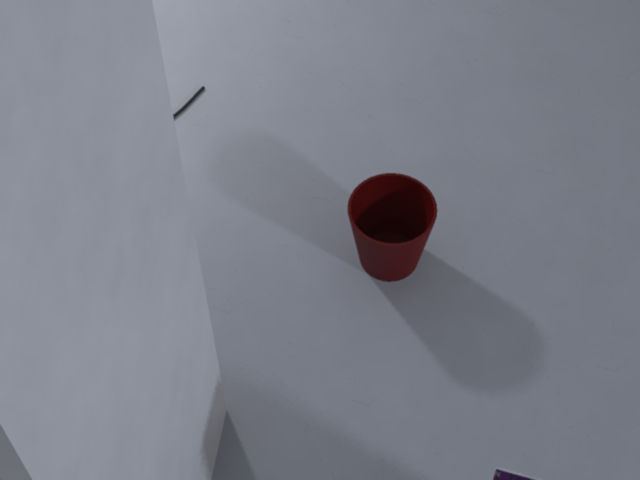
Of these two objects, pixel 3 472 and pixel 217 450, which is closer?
pixel 3 472

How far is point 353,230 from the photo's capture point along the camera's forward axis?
1150 mm

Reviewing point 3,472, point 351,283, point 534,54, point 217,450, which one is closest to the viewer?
point 3,472

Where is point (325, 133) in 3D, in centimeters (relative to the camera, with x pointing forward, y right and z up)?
(132.2, 0.6, 12.4)

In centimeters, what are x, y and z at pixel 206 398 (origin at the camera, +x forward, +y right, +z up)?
(100.7, -10.1, -14.1)

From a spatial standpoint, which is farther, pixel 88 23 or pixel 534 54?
pixel 534 54

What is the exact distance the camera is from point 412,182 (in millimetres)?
1174

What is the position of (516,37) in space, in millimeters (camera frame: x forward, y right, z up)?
(1405, 244, 251)

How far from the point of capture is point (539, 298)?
1194 mm

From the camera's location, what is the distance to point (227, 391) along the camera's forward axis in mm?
1137

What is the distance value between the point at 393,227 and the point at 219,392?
285 millimetres

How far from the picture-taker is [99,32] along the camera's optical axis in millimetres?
577

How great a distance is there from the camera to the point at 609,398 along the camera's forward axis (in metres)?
1.128

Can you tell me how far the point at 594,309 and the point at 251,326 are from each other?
0.359m

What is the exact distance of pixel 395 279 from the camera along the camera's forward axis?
1203 mm

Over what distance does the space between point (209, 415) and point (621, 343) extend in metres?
0.433

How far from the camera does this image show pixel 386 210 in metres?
1.213

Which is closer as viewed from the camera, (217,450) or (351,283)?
(217,450)

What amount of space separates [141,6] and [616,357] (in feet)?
2.280

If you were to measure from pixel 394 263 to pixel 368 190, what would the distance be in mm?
82

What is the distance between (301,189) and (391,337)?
0.213m

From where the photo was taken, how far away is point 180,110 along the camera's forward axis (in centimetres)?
133.9

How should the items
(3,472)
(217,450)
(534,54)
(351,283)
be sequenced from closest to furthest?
(3,472), (217,450), (351,283), (534,54)
